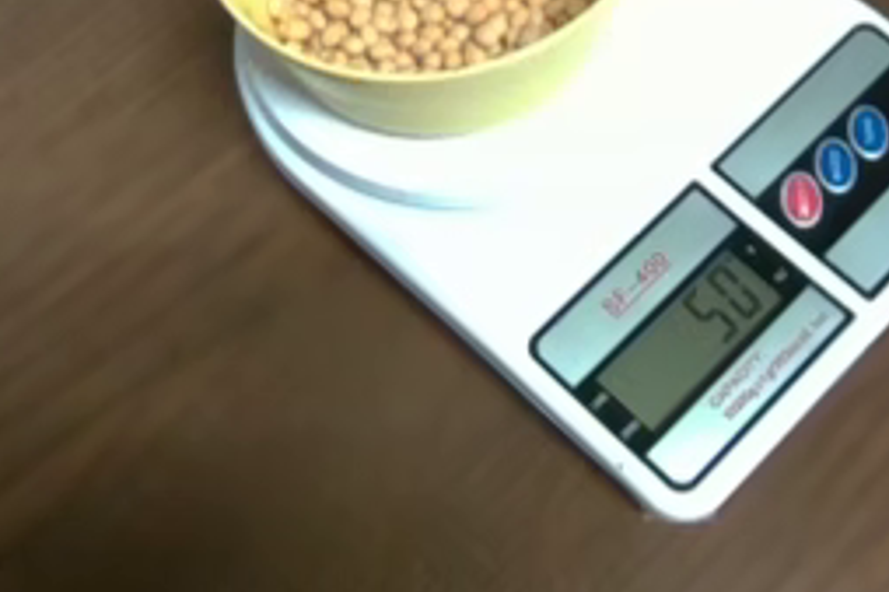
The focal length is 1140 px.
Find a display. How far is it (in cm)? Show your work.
Location: (722, 306)
Endpoints: (625, 403), (754, 275)
Span in the image = sqrt((754 - 625)^2 + (403 - 275)^2) = 182 px
Physical span ≈ 4.9 cm
Depth = focal length * physical span / span in the image = 1140 * 4.9 / 182 = 30.7 cm
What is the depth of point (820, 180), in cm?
30.8
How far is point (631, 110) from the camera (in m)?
0.32
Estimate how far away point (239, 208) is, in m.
0.35
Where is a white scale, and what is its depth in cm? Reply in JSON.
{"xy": [670, 243], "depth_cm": 30.3}
